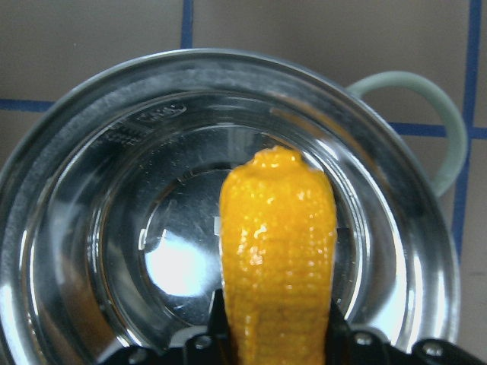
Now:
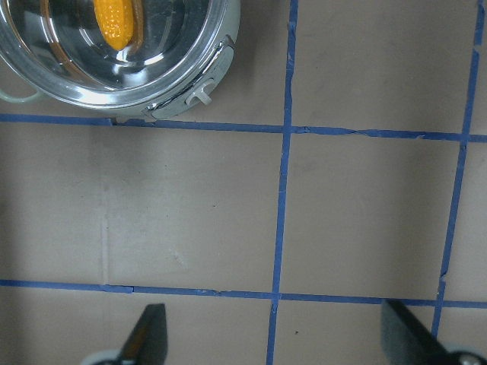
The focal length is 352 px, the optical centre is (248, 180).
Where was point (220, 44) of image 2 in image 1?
out of view
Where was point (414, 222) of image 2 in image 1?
out of view
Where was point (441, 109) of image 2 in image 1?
out of view
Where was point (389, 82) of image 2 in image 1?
out of view
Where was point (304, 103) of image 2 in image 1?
out of view
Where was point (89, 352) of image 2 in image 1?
out of view
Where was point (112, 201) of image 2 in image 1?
out of view
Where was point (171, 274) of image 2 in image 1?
out of view
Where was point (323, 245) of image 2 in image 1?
out of view
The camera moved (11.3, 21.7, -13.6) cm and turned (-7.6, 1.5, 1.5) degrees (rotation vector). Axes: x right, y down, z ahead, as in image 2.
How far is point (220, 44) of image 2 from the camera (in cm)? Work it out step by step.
Same point in image 1: out of view, so can't triangulate
Estimated depth: about 34.0 cm
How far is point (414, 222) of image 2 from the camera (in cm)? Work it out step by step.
Same point in image 1: out of view, so can't triangulate
Estimated depth: about 48.6 cm
